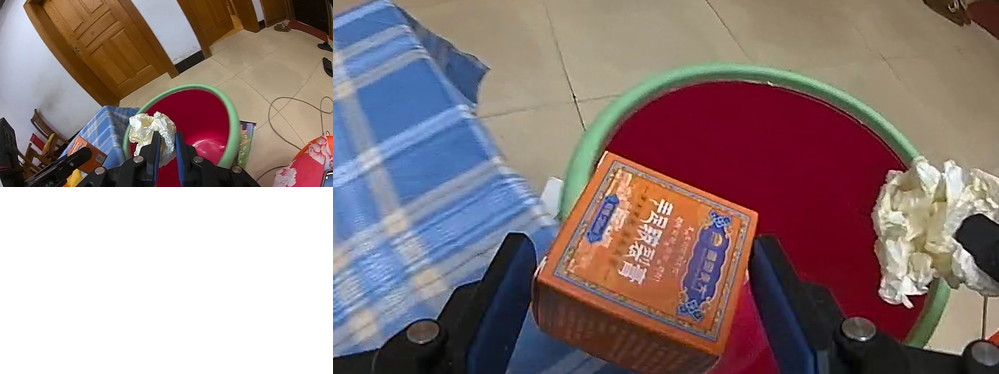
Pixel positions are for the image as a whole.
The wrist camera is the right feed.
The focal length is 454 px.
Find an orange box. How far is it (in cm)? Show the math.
Position in the image: (644, 266)
Edge pixels: (556, 235), (738, 309)
Size in the image = sqrt((738 - 556)^2 + (309 - 235)^2) = 196 px
True size ≈ 4.5 cm
Distance from the camera = focal length * true size / size in the image = 454 * 4.5 / 196 = 10.4 cm
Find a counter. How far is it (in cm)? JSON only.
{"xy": [356, 119], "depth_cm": 22.8}
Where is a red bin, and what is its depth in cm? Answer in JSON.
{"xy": [770, 146], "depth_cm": 36.3}
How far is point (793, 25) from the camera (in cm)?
136.5
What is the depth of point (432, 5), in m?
1.202
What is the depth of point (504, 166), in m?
0.223
